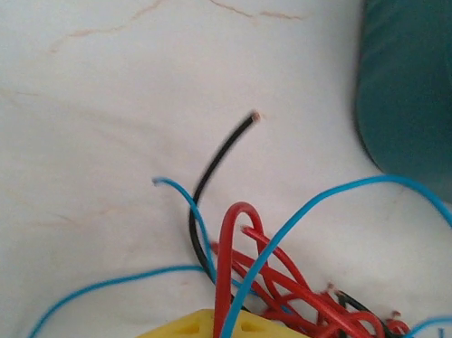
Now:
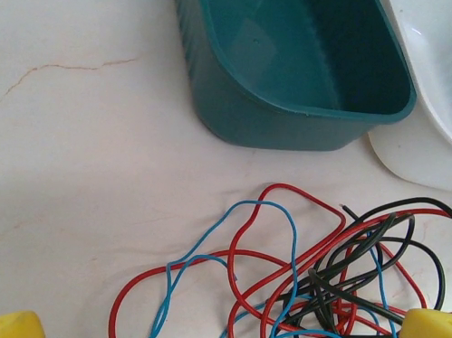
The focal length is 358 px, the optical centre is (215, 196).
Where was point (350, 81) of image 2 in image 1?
out of view
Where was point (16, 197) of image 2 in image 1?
[112, 170]
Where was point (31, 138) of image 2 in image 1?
[149, 92]
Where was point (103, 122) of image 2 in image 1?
[242, 96]
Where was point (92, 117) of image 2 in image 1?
[231, 85]
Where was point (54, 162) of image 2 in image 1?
[170, 134]
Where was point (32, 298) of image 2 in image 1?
[97, 316]
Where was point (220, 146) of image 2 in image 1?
[368, 171]
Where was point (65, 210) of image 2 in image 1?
[167, 206]
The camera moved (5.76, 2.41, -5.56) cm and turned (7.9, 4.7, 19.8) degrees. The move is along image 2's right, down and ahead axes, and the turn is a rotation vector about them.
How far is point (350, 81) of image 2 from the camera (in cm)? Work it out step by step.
Same point in image 1: out of view, so can't triangulate
Estimated depth ≈ 30.2 cm
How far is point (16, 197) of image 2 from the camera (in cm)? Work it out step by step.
Same point in image 1: (112, 170)
Lens distortion: small
Corrected for the turn = (112, 170) rotated by (-7.9, -4.7, -19.8) degrees = (85, 261)
Shift in x = 85 - 16 = 69 px
Pixels from centre = 85 - 215 = -130 px
Depth = (focal length * move right - pixels from centre * move ahead) / shift = (358 * 5.76 - (-130) * (-5.56)) / 69 = (2062.08 - 722.8) / 69 = 1339.28 / 69 = 19.4 cm
